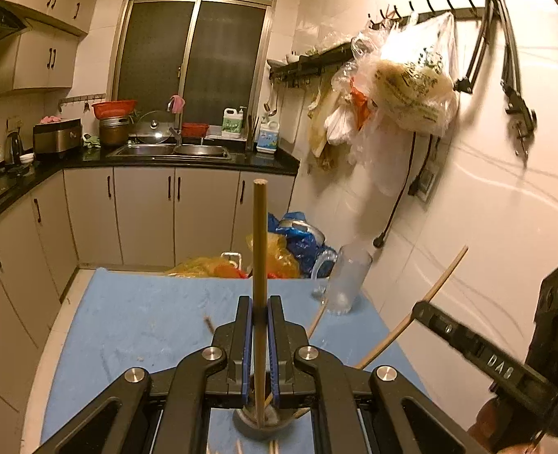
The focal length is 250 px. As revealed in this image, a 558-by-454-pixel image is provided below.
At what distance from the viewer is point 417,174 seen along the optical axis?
0.605m

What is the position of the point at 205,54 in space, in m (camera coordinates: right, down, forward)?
(-0.518, -1.300, 1.501)

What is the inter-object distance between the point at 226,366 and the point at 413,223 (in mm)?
700

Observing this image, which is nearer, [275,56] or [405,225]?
[405,225]

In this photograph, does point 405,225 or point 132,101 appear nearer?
point 405,225

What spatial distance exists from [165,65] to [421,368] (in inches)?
86.61

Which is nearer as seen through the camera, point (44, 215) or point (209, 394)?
point (209, 394)

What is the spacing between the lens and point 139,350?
1.159 feet

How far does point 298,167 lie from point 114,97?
148.1 cm

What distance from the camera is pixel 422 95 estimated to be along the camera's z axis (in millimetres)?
437

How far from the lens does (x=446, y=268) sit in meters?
0.523

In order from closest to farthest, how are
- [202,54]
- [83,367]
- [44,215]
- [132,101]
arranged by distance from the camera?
1. [83,367]
2. [44,215]
3. [132,101]
4. [202,54]

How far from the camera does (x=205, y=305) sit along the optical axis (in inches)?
19.58

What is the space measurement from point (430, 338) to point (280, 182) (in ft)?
3.832

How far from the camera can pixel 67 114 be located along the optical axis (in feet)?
4.051

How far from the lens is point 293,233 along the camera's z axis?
1009 mm

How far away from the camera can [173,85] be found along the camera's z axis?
5.035 ft

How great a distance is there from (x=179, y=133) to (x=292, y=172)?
0.823m

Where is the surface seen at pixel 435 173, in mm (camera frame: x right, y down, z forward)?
(413, -143, 556)

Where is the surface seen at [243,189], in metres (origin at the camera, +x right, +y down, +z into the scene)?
(-0.203, -0.218, 1.436)

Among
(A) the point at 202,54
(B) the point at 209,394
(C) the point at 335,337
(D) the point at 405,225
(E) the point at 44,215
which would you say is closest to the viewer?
(B) the point at 209,394

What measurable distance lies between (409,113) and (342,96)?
408 mm

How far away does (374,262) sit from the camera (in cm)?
80.1
